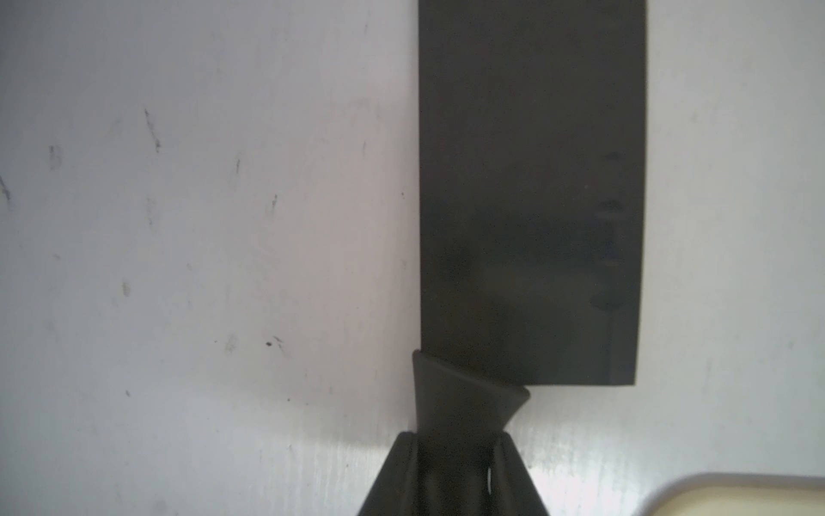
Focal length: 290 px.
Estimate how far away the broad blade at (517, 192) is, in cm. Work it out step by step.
Physical size ≈ 7.0 cm
Edge pixels: (420, 192), (644, 192)
Apparent size = 644 - 420 = 224 px
Depth = focal length × physical size / apparent size = 290 × 7.0 / 224 = 9.1 cm
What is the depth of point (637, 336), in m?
0.093
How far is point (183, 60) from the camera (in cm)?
9.9
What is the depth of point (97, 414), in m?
0.114
